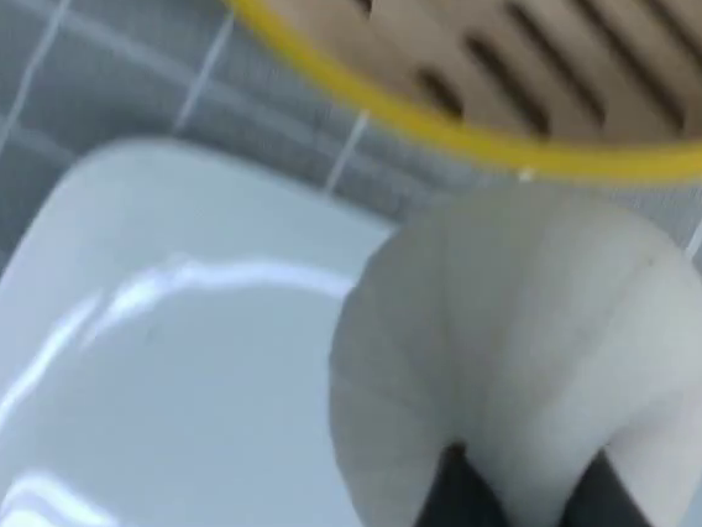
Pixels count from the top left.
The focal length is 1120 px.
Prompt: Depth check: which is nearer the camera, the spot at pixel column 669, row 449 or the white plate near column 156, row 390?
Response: the spot at pixel column 669, row 449

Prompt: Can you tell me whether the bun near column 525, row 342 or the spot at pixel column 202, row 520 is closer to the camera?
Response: the bun near column 525, row 342

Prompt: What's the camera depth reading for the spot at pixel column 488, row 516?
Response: 9.7 centimeters

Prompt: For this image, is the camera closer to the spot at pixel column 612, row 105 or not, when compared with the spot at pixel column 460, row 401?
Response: no

